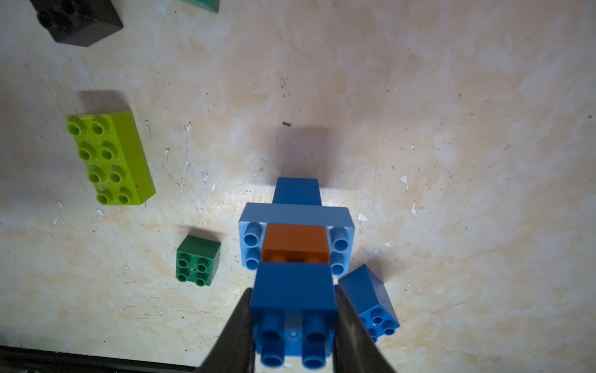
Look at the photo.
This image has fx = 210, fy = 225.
Measured from the camera, the closer of the blue base brick near <296, 191> and the orange-brown brick near <295, 240> is the orange-brown brick.
From the viewpoint of this photo, the spot at <175, 20> is 5 inches away.
In camera coordinates, the blue square brick near <294, 291> has a depth of 3 inches.
distance from the blue square brick near <294, 291> to the orange-brown brick near <295, 240> is roughly 1 inch
The distance from the camera to the spot at <422, 36> is 5 inches.
The camera sees the spot at <345, 131> at a depth of 6 inches.
Of the spot at <408, 333> and the spot at <254, 14>, the one sitting further away is the spot at <408, 333>.
Looking through the camera, the spot at <408, 85> is about 5 inches away.
